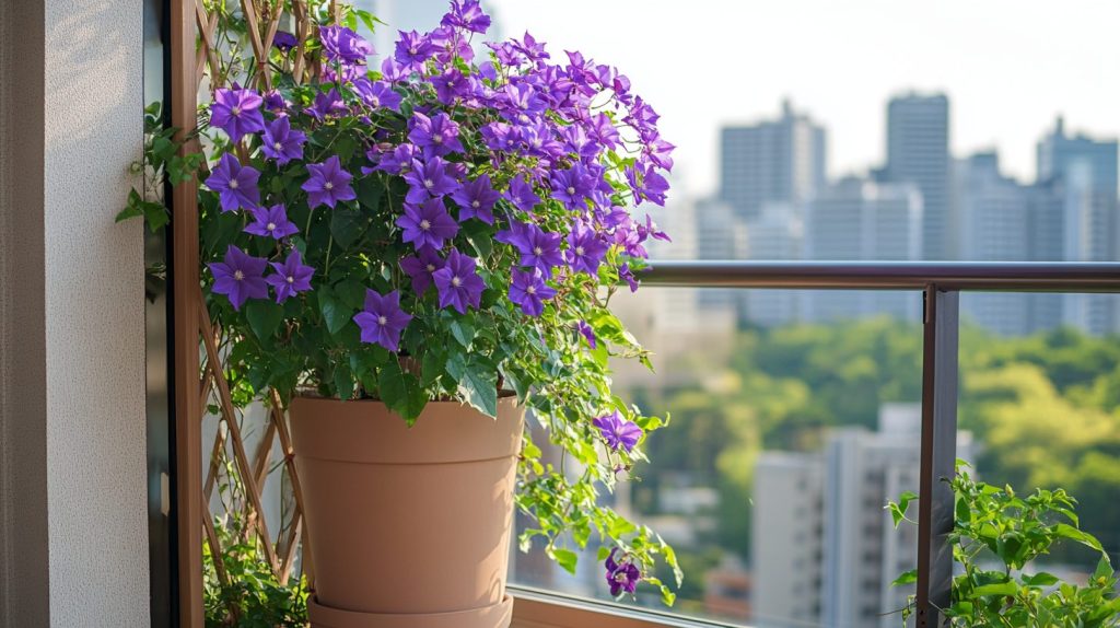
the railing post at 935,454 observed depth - 221.7 cm
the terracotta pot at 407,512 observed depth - 209.2 cm
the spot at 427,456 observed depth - 208.1 cm
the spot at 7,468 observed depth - 189.9 cm
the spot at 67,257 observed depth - 190.1 cm
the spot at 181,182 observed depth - 199.9 cm
